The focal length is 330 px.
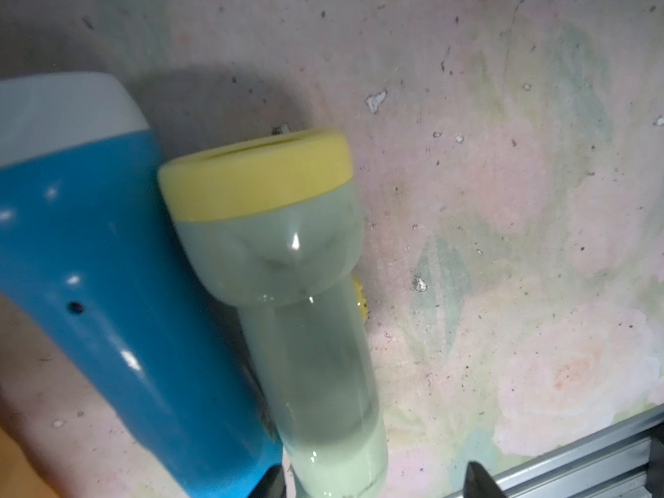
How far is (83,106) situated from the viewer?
7.1 centimetres

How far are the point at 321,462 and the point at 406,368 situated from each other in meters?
0.05

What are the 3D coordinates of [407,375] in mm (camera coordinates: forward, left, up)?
(140, -34, -52)

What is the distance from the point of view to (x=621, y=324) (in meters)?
0.14

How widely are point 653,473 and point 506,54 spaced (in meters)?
0.25

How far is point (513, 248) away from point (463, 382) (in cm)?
6.2

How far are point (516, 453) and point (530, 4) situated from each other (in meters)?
0.19

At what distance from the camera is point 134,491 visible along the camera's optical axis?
5.58 inches

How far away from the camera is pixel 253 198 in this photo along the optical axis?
0.228 ft

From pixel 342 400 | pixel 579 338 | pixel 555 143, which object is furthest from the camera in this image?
pixel 579 338

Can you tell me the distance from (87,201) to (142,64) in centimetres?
4.7

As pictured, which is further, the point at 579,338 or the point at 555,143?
the point at 579,338

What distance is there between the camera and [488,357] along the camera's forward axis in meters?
0.14

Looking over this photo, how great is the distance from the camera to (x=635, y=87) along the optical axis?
0.11 metres

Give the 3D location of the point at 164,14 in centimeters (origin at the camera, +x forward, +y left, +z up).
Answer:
(9.9, 4.2, 5.6)

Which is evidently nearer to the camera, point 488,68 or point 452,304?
point 488,68

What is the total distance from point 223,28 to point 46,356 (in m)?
0.11

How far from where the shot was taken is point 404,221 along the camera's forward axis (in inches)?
4.75

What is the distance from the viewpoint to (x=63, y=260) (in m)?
0.07

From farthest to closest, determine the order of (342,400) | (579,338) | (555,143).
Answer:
(579,338) → (555,143) → (342,400)

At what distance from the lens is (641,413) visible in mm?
166

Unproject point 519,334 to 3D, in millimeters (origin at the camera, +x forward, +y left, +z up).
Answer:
(140, -86, -37)

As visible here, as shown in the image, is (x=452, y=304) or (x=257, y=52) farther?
(x=452, y=304)
